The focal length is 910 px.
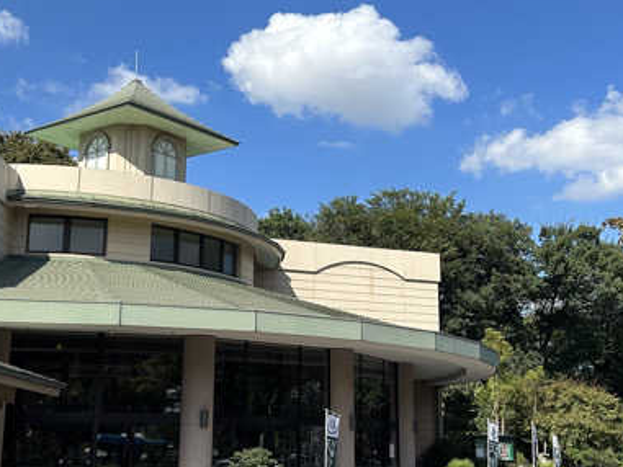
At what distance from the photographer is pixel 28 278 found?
2122 centimetres

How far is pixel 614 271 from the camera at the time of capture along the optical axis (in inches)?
2199

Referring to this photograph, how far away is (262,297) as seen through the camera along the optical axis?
2502 cm

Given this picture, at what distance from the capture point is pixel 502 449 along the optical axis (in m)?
34.7

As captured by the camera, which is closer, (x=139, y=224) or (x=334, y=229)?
(x=139, y=224)

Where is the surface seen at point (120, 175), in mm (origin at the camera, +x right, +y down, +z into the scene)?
(-5156, -1567, 24445)

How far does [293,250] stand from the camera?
31538 millimetres

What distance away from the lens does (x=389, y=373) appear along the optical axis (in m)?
27.6

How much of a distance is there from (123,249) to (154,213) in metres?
1.36

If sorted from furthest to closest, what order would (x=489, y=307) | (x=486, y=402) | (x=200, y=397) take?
(x=489, y=307) > (x=486, y=402) > (x=200, y=397)

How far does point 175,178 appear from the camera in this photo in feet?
95.4

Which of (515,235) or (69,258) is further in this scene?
(515,235)

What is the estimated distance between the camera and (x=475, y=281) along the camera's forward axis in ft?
187

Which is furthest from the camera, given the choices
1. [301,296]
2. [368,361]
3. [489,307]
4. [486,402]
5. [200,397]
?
[489,307]

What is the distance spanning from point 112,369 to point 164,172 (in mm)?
8984

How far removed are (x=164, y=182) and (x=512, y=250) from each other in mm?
36838

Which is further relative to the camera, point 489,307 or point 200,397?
point 489,307

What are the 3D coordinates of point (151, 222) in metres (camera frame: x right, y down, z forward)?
(-4.40, -0.29, 24.95)

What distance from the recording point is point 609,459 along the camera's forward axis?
1573 inches

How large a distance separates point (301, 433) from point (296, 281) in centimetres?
830

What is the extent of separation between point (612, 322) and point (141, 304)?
143 feet

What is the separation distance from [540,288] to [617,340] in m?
5.99

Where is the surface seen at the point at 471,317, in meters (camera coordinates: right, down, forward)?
(9.92, 5.21, 56.11)
